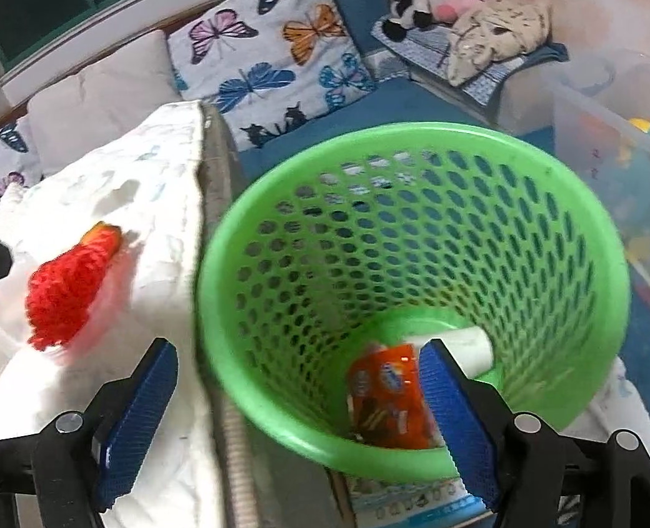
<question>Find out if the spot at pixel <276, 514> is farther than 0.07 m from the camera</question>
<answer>yes</answer>
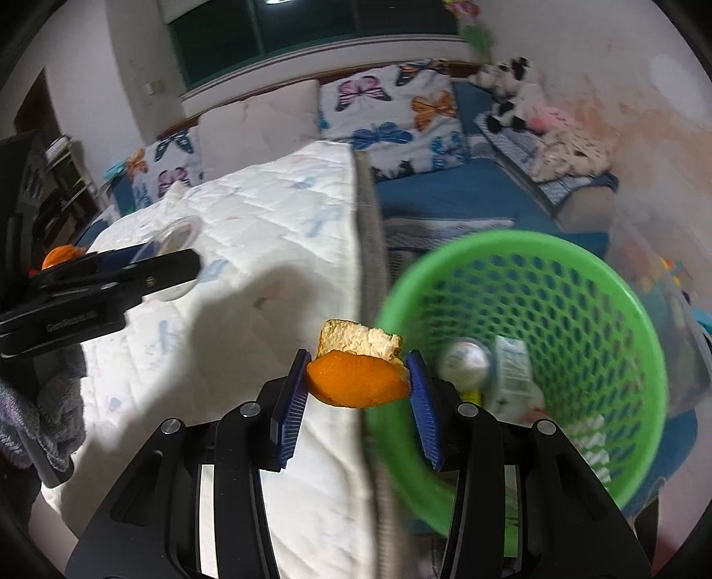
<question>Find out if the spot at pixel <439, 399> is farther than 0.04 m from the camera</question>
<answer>yes</answer>
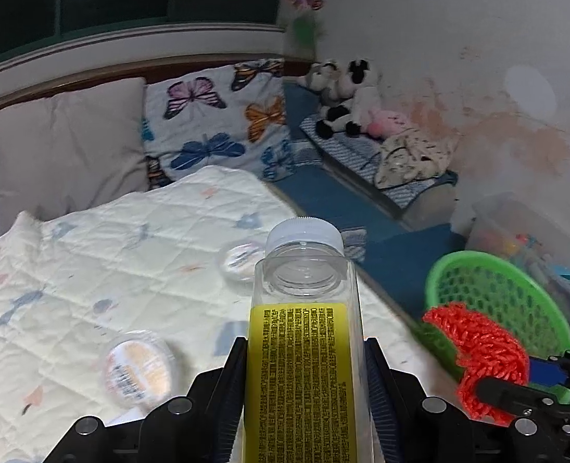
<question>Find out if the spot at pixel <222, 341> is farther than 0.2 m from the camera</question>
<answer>yes</answer>
